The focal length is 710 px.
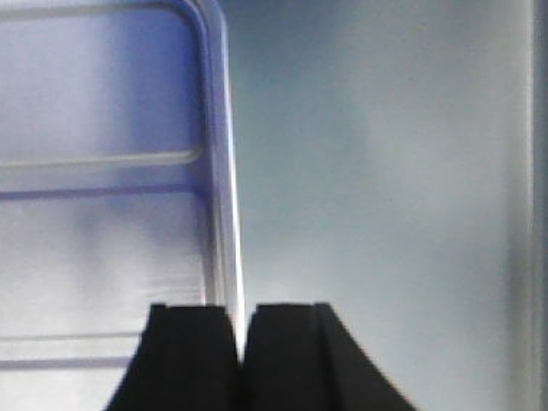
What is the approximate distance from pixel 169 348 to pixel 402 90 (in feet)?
0.301

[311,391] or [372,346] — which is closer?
[311,391]

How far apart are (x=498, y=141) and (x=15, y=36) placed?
0.115 meters

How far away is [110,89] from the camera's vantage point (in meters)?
0.161

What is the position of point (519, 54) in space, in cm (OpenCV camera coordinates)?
(5.6, -3.5, 16.6)

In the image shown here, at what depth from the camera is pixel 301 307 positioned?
0.376ft

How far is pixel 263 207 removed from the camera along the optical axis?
0.170 metres

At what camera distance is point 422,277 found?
0.176 metres

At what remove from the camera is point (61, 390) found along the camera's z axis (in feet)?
0.572

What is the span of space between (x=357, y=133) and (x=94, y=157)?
6.2 cm

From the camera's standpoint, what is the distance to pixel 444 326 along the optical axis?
7.07 inches

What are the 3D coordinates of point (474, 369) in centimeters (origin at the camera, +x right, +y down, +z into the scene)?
(4.9, 4.0, 18.3)

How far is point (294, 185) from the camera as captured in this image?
170 mm

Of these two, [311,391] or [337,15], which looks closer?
[311,391]

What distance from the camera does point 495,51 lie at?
165 millimetres

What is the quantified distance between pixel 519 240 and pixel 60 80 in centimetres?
11.5

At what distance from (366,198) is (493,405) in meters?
0.062

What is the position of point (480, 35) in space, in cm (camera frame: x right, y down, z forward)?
(4.7, -3.9, 16.4)

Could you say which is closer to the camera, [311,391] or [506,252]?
[311,391]

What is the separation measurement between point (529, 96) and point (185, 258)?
8.8cm

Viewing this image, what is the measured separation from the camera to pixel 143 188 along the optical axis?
6.54 inches
